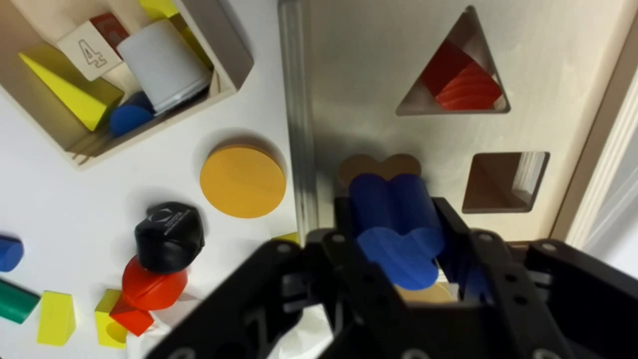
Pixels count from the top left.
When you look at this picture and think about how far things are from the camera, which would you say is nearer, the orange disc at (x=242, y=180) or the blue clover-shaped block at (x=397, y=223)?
the blue clover-shaped block
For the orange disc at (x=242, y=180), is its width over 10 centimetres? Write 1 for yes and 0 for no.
0
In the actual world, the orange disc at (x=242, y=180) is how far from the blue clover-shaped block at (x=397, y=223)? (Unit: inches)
7.4 inches
